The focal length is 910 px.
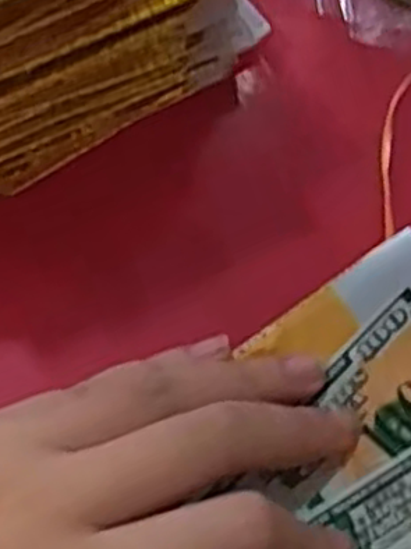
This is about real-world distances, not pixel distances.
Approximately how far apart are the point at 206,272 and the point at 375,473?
0.076 meters

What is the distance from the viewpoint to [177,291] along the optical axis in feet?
0.886

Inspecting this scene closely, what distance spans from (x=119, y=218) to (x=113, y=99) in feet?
0.119

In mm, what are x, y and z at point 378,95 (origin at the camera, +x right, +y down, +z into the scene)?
(56, -59, 295)

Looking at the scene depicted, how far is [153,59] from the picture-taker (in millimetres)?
252

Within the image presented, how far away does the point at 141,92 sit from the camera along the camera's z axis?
26.7 centimetres

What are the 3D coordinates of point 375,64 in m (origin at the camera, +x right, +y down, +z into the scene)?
(0.056, -0.069, 0.298)

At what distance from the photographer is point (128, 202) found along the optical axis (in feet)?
0.907

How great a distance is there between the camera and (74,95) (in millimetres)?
247

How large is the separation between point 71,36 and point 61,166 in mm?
54

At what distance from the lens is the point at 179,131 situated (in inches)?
11.20

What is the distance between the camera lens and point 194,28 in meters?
0.250

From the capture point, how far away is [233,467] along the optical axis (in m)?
0.213

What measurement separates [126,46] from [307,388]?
105 millimetres

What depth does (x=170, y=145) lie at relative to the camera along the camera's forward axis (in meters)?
0.283

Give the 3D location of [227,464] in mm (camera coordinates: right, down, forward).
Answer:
(5, 44, 211)

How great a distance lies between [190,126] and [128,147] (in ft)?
0.070

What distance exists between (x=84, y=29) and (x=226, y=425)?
4.09 inches
